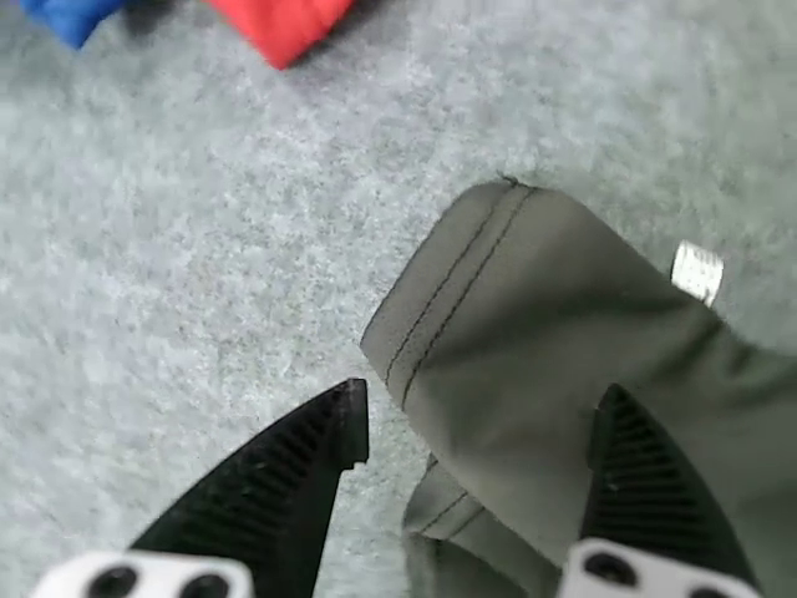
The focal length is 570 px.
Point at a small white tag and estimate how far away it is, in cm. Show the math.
Pixel: (699, 270)
Edges: (673, 261), (720, 284)
Span in the image = √((720 − 673)² + (284 − 261)²) = 52 px
Real span ≈ 1.5 cm
Depth = focal length × real span / span in the image = 570 × 1.5 / 52 = 16.4 cm
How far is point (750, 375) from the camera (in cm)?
15.4
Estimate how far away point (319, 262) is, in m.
0.163
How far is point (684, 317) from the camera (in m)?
0.153
